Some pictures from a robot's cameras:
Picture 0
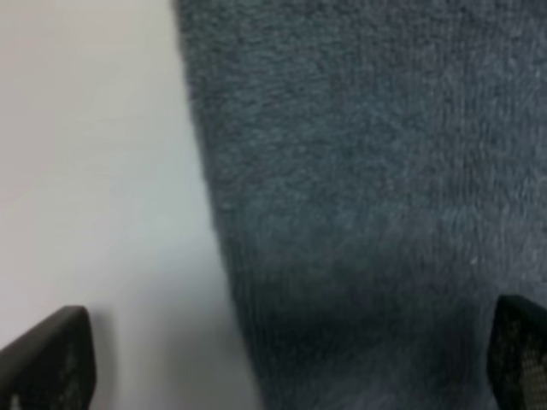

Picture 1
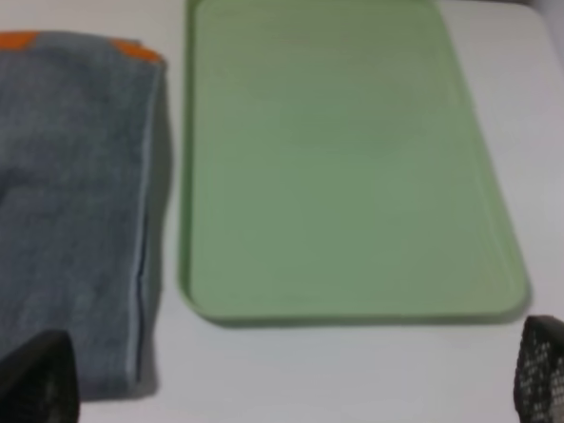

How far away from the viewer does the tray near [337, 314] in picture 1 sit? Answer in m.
0.427 m.

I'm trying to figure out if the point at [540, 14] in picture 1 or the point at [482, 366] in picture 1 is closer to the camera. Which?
The point at [482, 366] in picture 1.

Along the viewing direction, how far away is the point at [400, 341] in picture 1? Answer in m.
0.423 m.

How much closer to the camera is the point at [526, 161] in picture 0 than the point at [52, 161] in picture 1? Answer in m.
0.328 m.

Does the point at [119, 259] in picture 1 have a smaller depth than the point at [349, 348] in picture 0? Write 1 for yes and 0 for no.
0

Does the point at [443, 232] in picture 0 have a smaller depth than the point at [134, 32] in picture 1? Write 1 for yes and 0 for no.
1

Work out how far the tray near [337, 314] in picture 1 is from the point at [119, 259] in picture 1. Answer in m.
0.165 m.

